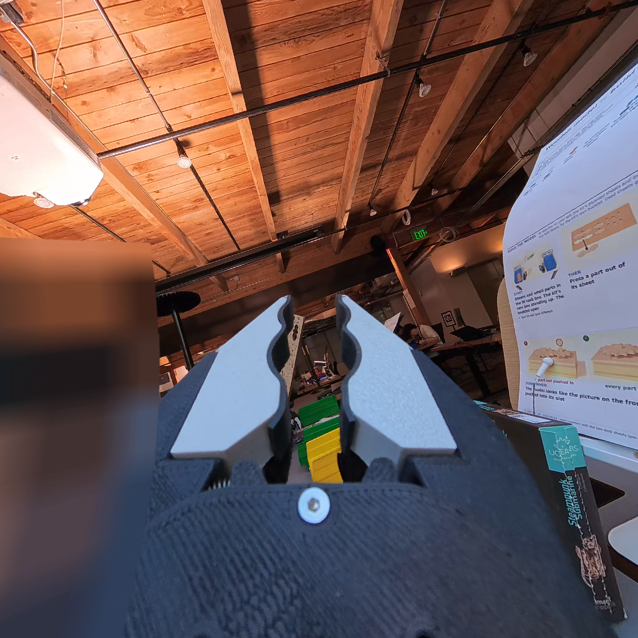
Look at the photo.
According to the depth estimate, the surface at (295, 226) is 4.7 m from the camera.
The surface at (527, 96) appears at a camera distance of 3.5 m.
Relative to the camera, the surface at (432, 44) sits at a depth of 2.5 m.
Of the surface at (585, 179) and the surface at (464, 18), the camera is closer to the surface at (585, 179).
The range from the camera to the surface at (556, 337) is 0.3 m.
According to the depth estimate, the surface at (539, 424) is 0.3 m from the camera.
